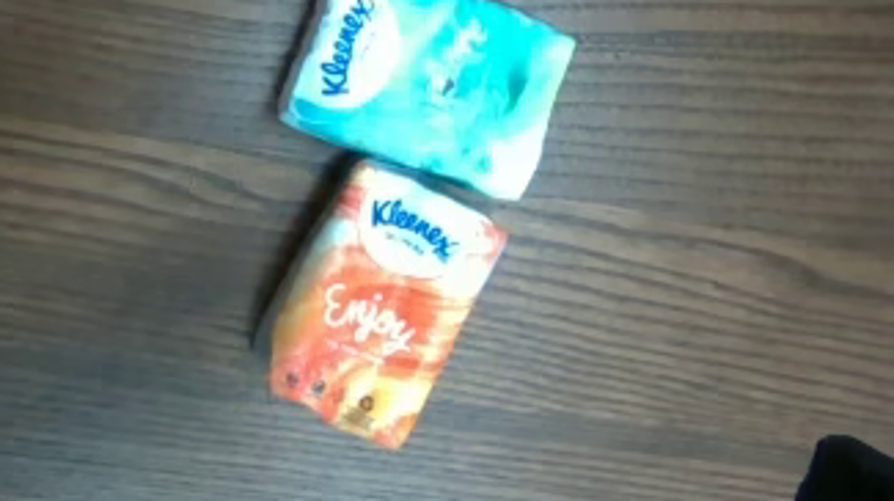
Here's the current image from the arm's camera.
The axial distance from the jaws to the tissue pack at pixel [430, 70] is 172 millimetres.
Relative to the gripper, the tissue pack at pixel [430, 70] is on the right.
